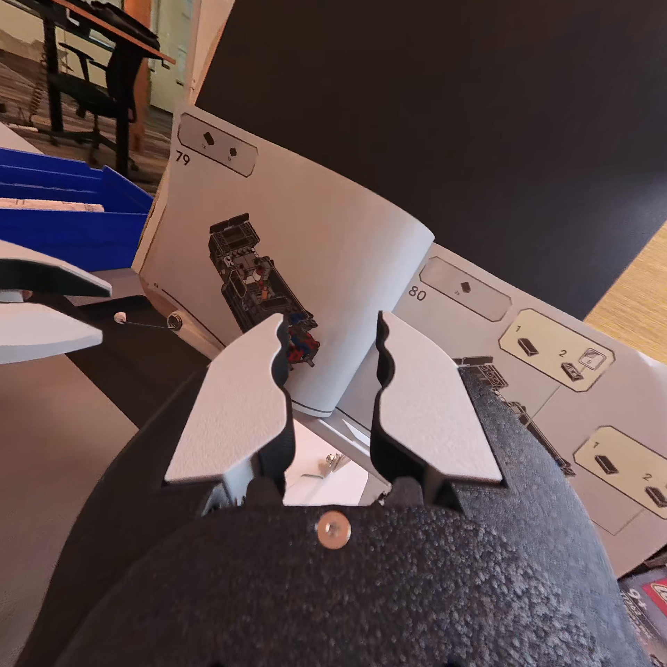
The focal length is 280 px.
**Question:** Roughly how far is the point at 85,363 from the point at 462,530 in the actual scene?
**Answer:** approximately 16.1 in

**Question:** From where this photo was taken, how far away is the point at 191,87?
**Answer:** approximately 162.0 in

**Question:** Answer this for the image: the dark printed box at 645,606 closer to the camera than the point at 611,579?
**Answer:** no

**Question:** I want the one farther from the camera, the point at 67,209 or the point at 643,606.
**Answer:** the point at 67,209

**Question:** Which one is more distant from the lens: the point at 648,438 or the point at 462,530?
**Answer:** the point at 648,438

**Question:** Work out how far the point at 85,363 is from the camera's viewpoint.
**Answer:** approximately 12.6 in

